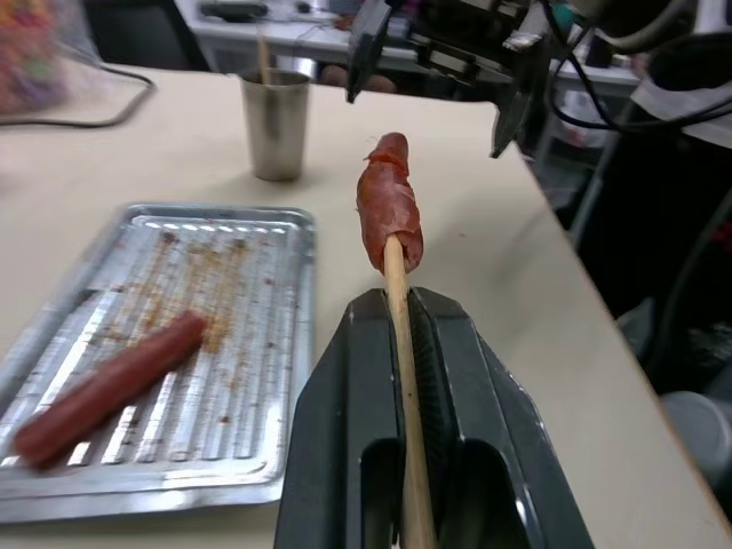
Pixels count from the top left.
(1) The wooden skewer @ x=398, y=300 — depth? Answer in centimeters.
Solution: I'd say 9.8 cm.
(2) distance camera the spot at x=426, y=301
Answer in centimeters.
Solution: 8.6 cm or so.
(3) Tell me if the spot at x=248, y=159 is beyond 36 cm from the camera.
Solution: yep
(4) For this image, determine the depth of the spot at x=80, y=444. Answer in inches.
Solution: Maybe 7.4 in.
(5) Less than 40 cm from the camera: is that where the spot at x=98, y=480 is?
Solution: yep
